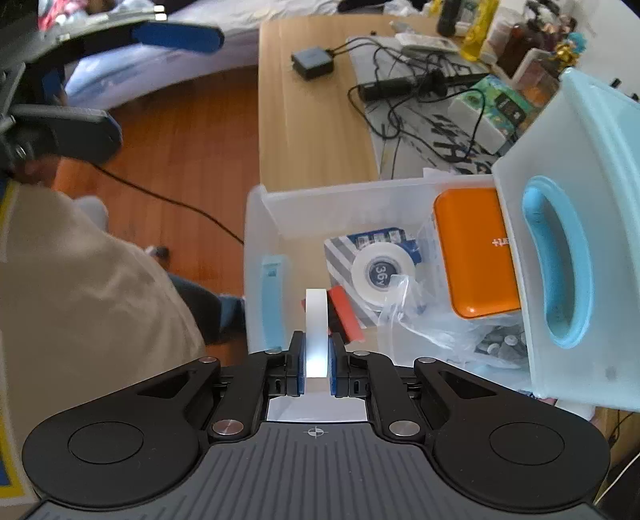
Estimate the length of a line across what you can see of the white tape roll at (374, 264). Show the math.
Real span ≈ 5.4 cm
Opposite edges: (357, 291), (403, 248)
Span in pixels = √((403 − 357)² + (291 − 248)²) = 63 px
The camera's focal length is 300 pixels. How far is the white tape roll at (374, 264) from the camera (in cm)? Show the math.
Distance from the camera = focal length × real span ÷ span in pixels = 300 × 5.4 ÷ 63 = 25.7 cm
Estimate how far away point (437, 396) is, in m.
0.068
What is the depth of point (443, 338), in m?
0.218
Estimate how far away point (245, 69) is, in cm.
137.7
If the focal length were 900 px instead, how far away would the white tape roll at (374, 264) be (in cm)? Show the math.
Distance from the camera = focal length × real span ÷ span in pixels = 900 × 5.4 ÷ 63 = 77.1 cm
